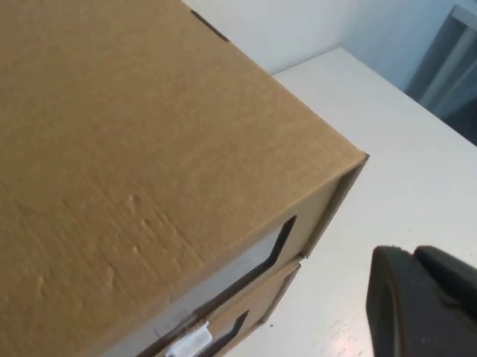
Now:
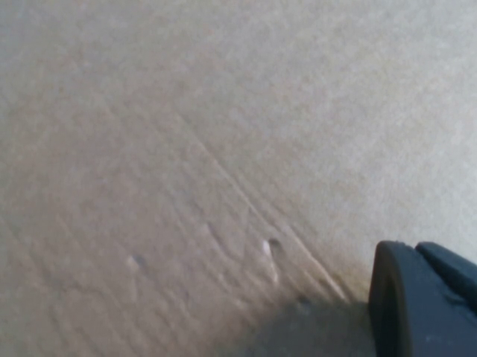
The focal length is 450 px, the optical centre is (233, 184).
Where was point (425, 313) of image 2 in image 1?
on the gripper
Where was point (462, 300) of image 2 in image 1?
on the gripper
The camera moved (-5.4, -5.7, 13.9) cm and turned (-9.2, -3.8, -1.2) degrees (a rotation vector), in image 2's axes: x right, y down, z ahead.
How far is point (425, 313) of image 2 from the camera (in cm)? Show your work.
In image 1: it moves with the camera, so can't triangulate
Depth by eye ≈ 8.2 cm
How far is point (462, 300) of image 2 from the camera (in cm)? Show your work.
In image 1: it moves with the camera, so can't triangulate
Depth by eye ≈ 8.7 cm
